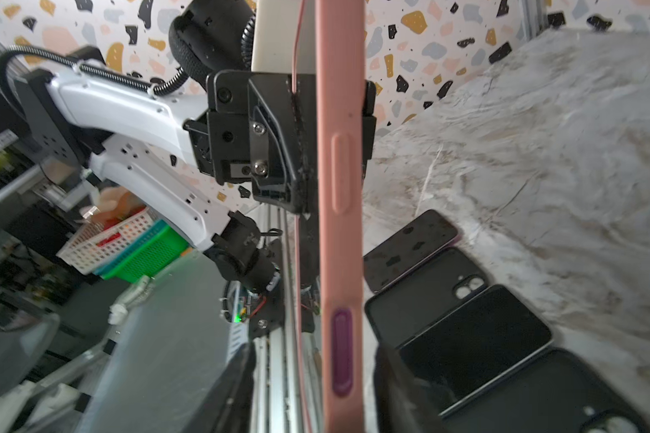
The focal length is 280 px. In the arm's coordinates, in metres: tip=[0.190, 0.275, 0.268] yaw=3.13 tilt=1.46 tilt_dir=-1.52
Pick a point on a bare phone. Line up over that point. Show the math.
Bare phone: pixel (492, 335)
Going straight down, the gripper lands: below the image
Offset right in the image ≈ 0.076 m
Offset up in the image ≈ 0.113 m
Image right, in the arm's axes = (cos(yaw), sin(yaw)) = (cos(3.13), sin(3.13)) = (-1.000, 0.012)
Image up, in the arm's axes = (-sin(yaw), cos(yaw)) = (-0.012, -1.000)
Move = offset right × image right + offset up × image up = 0.076 × (-1.000, 0.012) + 0.113 × (-0.012, -1.000) = (-0.077, -0.112) m
Goal = tip + move = (0.190, 0.275) + (-0.077, -0.112) = (0.113, 0.163) m
Distance to move = √((-0.077)² + (-0.112)²) = 0.136 m
Lined up before moving (within 0.02 m)? 0.136 ≥ 0.02, so no
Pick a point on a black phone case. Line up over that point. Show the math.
Black phone case: pixel (419, 300)
Going straight down, the gripper lands: below the image
Offset right in the image ≈ 0.019 m
Offset up in the image ≈ 0.174 m
Image right, in the arm's axes = (cos(yaw), sin(yaw)) = (cos(3.13), sin(3.13)) = (-1.000, 0.012)
Image up, in the arm's axes = (-sin(yaw), cos(yaw)) = (-0.012, -1.000)
Move = offset right × image right + offset up × image up = 0.019 × (-1.000, 0.012) + 0.174 × (-0.012, -1.000) = (-0.021, -0.174) m
Goal = tip + move = (0.190, 0.275) + (-0.021, -0.174) = (0.169, 0.101) m
Distance to move = √((-0.021)² + (-0.174)²) = 0.175 m
Lined up before moving (within 0.02 m)? 0.175 ≥ 0.02, so no
